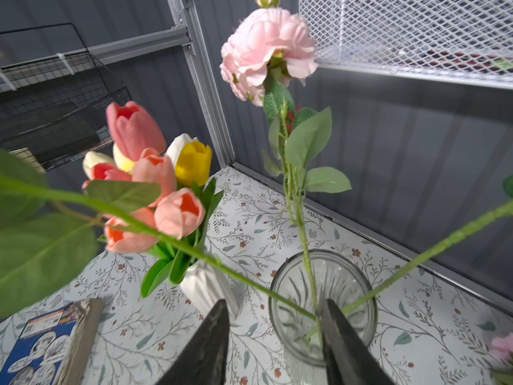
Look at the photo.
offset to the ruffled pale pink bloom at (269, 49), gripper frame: 0 in left, then 4 in up, then 5 in forward.
